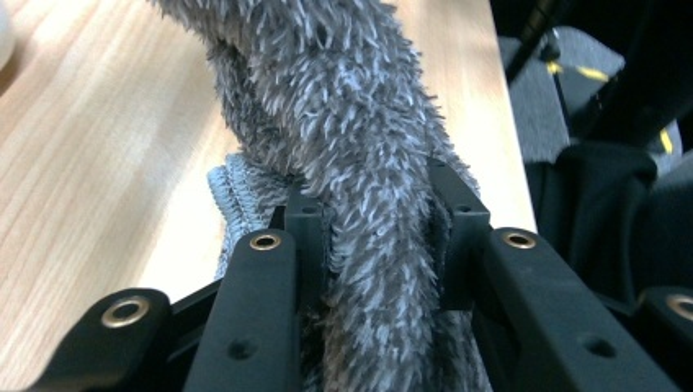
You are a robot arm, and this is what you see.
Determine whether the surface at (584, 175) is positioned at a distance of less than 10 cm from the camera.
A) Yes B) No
B
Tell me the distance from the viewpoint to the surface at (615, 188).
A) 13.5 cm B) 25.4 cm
B
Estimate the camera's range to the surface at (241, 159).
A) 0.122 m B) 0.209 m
A
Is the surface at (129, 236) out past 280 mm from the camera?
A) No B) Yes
A
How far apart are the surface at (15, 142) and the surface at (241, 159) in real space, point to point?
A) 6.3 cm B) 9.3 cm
B
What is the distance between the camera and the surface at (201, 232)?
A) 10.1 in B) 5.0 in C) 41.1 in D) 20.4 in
B
